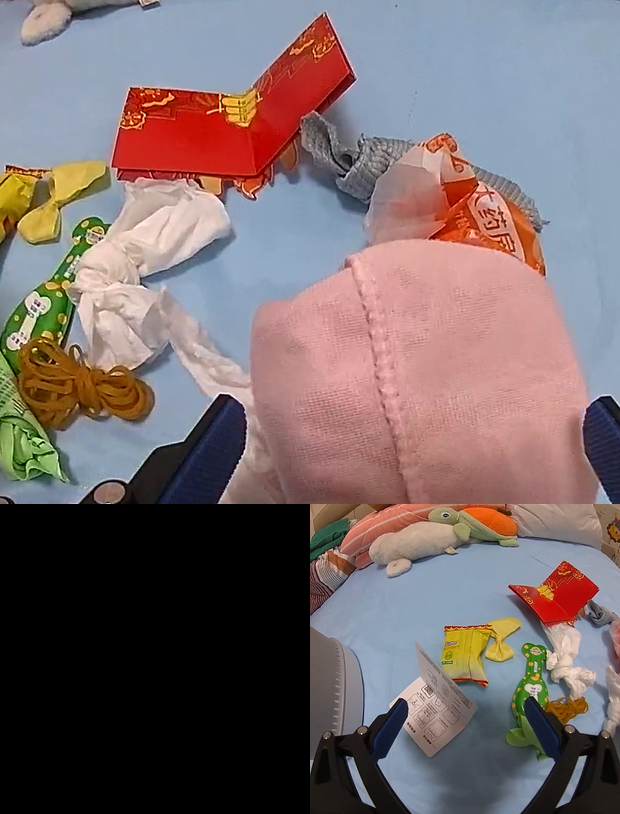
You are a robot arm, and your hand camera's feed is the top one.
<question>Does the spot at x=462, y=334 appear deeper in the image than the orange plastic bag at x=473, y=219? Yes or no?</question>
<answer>No</answer>
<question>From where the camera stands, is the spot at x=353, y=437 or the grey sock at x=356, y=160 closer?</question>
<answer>The spot at x=353, y=437 is in front.</answer>
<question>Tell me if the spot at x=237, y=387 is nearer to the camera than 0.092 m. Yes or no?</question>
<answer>No</answer>
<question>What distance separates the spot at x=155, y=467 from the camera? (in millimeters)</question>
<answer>81 mm, roughly.</answer>
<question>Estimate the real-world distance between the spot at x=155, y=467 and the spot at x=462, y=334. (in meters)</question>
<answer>About 0.078 m, straight-line.</answer>
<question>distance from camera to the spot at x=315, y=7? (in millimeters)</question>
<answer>Maybe 375 mm.</answer>
